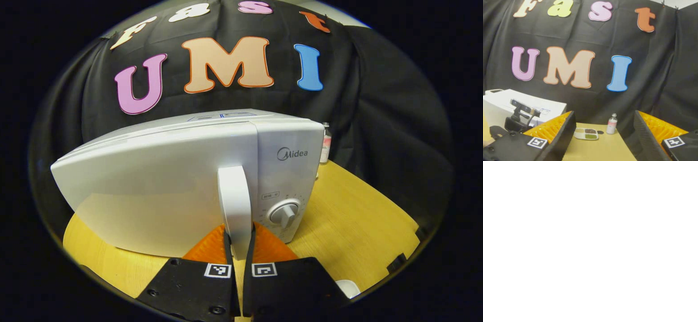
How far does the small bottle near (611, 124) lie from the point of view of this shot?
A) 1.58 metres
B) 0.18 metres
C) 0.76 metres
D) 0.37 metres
C)
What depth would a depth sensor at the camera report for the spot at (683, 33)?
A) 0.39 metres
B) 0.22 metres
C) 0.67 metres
C)
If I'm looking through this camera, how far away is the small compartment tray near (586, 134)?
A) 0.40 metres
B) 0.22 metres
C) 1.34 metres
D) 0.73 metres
D)
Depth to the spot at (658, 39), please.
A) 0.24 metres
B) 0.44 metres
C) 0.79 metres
C)
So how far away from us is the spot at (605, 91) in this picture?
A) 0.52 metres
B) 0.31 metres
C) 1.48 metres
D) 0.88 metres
D)
